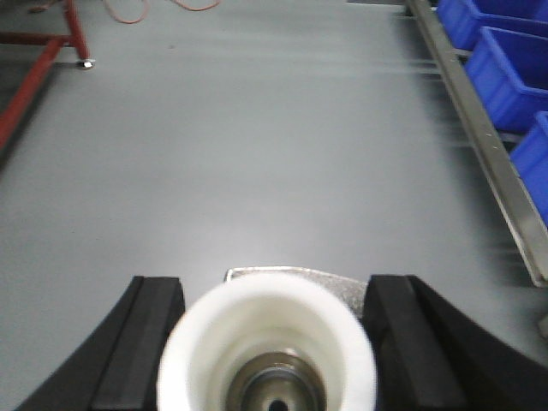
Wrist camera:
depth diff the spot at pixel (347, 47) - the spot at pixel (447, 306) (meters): 2.23
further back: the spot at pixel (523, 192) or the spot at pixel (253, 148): spot at pixel (253, 148)
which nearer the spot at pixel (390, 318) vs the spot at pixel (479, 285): spot at pixel (390, 318)
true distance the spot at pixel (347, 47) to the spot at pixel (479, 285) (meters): 1.49
